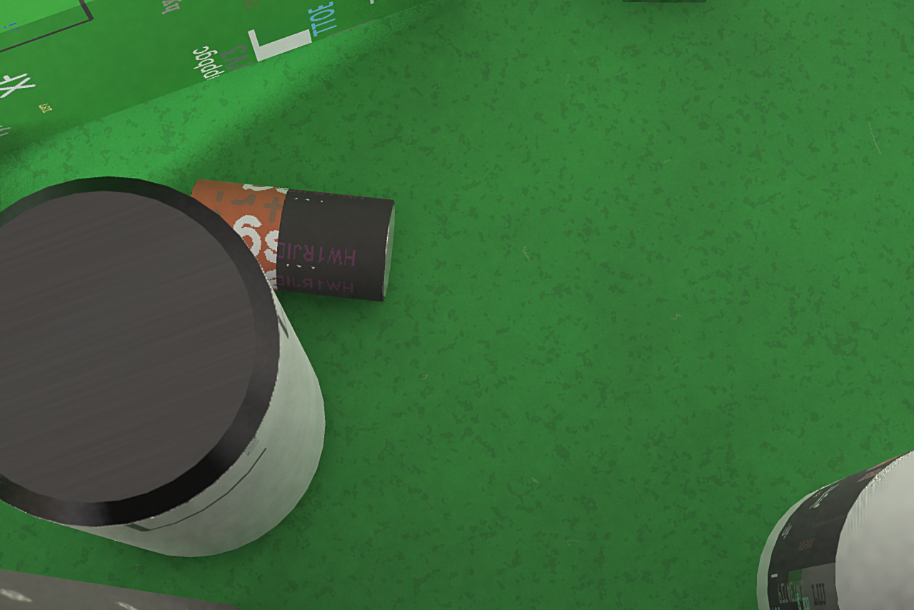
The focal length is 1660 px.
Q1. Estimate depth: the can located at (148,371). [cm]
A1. 30.4 centimeters

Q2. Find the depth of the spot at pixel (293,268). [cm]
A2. 41.0 centimeters

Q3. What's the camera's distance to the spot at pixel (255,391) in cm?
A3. 30.4 centimeters

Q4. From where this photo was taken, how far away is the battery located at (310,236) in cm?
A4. 40.8 centimeters

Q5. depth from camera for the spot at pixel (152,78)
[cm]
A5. 42.7 centimeters

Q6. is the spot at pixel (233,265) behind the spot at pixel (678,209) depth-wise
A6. no

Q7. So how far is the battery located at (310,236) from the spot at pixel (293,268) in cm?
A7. 0.9 centimeters

